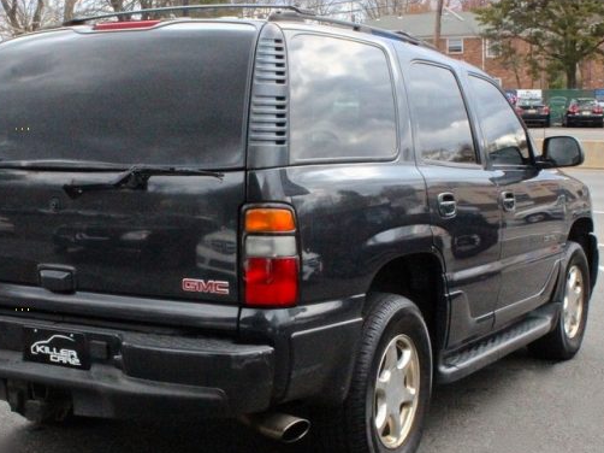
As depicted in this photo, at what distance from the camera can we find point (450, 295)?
4.88 metres

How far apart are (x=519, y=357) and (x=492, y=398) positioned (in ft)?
3.76

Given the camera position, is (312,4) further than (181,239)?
Yes

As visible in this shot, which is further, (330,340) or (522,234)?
(522,234)

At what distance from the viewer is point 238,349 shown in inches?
145

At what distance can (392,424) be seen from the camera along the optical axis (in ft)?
14.7

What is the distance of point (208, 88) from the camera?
3939 millimetres

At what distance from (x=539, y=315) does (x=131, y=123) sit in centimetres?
330

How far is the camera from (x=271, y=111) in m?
3.89

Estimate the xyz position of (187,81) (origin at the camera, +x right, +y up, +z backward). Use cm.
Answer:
(-46, 57, -399)

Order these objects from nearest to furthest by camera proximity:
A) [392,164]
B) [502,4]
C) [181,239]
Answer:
[181,239], [392,164], [502,4]

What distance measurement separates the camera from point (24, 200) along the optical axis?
13.4ft

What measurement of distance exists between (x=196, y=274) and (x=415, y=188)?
49.3 inches

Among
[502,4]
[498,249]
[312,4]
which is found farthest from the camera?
[312,4]

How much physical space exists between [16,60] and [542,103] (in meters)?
50.8

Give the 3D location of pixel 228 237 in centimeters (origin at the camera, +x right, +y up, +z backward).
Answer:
(-28, -4, -375)

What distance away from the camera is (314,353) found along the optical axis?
3.88m

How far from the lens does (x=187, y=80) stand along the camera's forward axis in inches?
157

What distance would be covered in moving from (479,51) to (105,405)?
236ft

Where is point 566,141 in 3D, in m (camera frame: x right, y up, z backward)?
(1.66, 0.53, -6.43)

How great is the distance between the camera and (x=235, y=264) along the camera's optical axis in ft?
12.3

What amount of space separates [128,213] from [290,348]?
2.69 ft

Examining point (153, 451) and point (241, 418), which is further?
point (153, 451)
